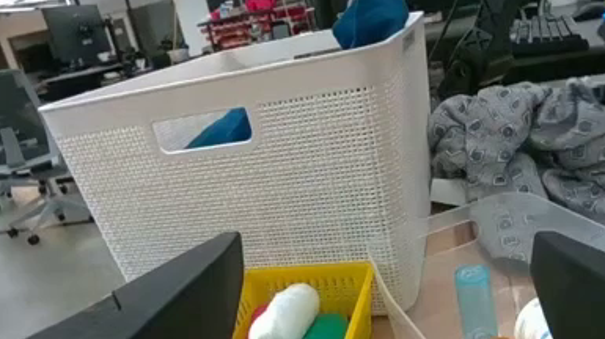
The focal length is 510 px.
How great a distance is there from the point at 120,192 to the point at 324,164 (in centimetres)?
17.7

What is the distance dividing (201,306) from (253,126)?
0.295 metres

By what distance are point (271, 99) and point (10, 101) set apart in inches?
140.54

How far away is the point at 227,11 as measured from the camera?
16.623ft

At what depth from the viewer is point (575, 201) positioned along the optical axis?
46.0cm

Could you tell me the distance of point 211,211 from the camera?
1.365 feet

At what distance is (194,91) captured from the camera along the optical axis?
37.3cm

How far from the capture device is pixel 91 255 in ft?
9.971

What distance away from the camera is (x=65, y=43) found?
3803mm

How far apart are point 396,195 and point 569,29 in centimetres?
95.8

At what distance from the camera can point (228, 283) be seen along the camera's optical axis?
0.319 ft

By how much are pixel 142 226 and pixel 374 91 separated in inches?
9.05

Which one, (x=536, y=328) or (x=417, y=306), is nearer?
(x=536, y=328)

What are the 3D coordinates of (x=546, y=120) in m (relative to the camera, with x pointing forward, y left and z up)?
(0.508, -0.253, 0.051)

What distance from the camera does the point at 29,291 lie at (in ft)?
9.101

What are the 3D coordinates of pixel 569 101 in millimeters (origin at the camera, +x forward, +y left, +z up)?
(505, -278, 71)

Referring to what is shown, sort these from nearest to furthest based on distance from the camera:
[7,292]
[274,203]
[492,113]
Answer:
[274,203] → [492,113] → [7,292]

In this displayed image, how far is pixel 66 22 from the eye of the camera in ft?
12.514

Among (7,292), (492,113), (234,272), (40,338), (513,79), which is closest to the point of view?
(40,338)

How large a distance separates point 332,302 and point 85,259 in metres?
2.895

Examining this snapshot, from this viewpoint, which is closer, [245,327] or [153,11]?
[245,327]

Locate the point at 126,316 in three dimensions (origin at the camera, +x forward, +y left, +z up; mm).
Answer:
(70, 23, -20)

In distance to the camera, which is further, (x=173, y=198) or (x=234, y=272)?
(x=173, y=198)
